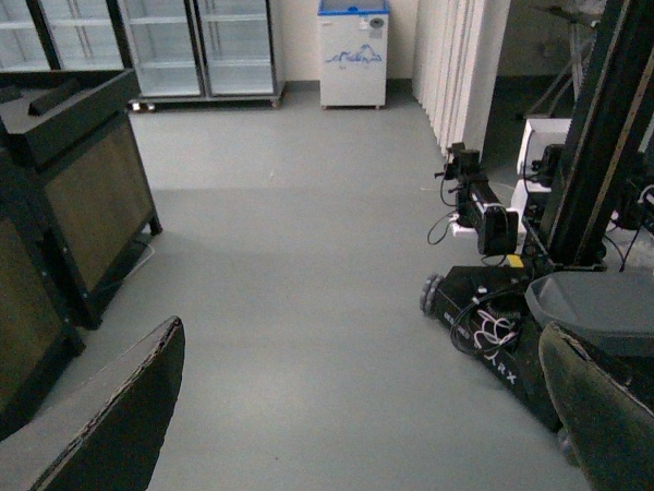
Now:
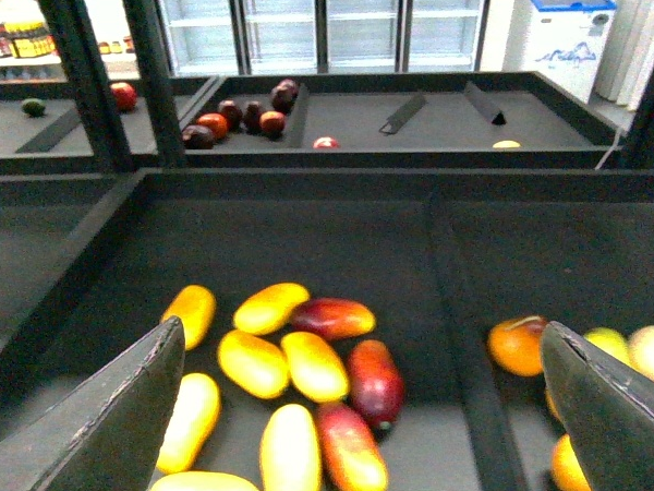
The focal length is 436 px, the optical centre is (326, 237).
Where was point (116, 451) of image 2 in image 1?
on the gripper
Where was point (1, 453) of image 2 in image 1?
on the gripper
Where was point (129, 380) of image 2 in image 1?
on the gripper
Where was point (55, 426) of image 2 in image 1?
on the gripper
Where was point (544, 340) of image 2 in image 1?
on the gripper
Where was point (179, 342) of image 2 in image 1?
on the gripper
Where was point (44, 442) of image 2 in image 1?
on the gripper
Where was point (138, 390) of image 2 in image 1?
on the gripper
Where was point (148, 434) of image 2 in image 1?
on the gripper
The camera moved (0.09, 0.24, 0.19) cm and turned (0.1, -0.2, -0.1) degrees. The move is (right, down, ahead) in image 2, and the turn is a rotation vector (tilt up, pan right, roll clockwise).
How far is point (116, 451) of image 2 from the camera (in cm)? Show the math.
Same point in image 1: it moves with the camera, so can't triangulate
Depth by eye: about 7.3 cm
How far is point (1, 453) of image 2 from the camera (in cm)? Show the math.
Same point in image 1: it moves with the camera, so can't triangulate
Depth by eye: about 6.1 cm
